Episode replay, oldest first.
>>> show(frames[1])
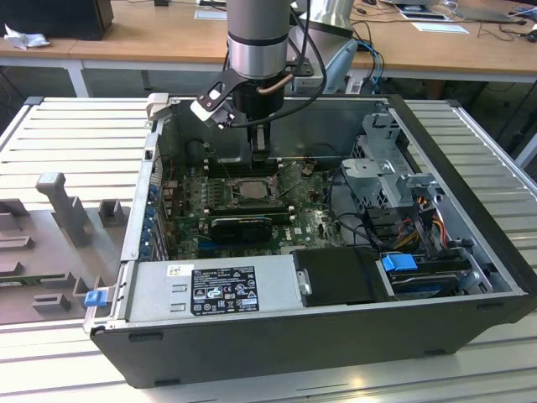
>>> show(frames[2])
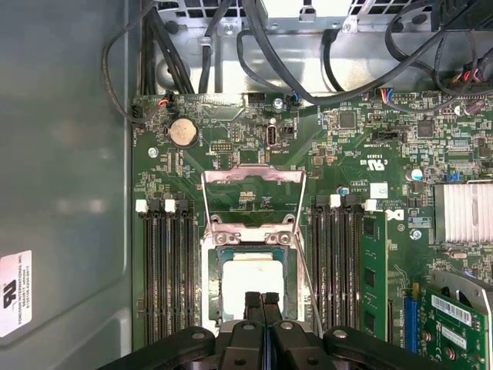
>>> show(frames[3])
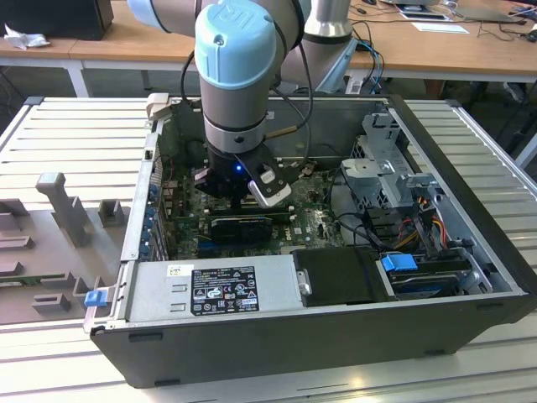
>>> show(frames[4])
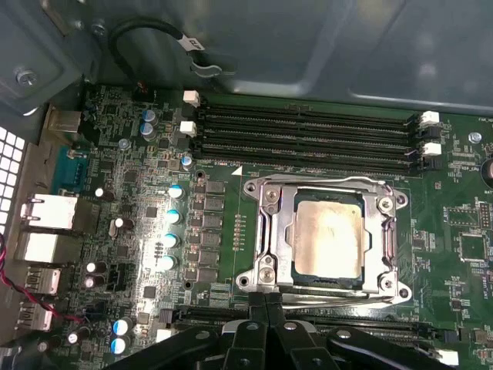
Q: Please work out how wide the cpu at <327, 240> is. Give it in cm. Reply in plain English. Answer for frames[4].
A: I'd put it at 4.0 cm.
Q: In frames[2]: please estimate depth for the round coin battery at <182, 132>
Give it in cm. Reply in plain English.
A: The depth is 22.4 cm.
